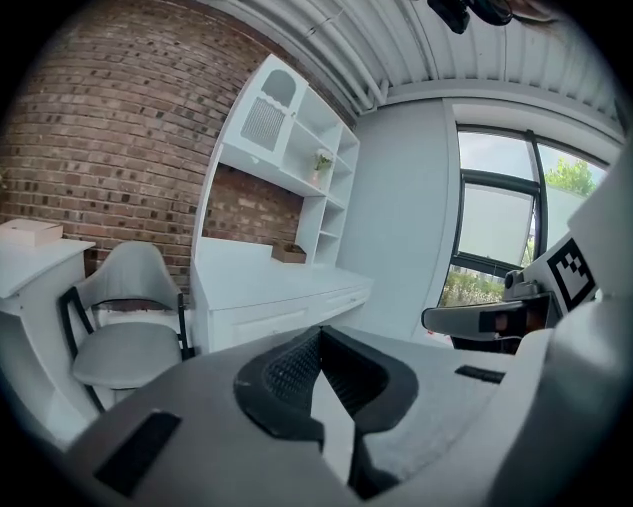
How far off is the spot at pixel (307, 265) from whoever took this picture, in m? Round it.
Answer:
That's 1.06 m.
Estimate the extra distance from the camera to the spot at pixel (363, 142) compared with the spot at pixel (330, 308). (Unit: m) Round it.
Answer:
The spot at pixel (363, 142) sits 0.76 m further back.
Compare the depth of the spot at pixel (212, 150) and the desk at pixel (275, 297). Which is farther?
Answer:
The spot at pixel (212, 150), it's more distant.
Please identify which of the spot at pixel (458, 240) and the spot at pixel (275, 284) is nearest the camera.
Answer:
The spot at pixel (275, 284) is nearer the lens.
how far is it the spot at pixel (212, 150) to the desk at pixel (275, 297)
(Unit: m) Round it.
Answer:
That's roughly 0.92 m.
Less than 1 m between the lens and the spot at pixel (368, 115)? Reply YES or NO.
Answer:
NO
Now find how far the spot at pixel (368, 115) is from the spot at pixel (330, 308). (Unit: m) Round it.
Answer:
Looks like 2.17 m.
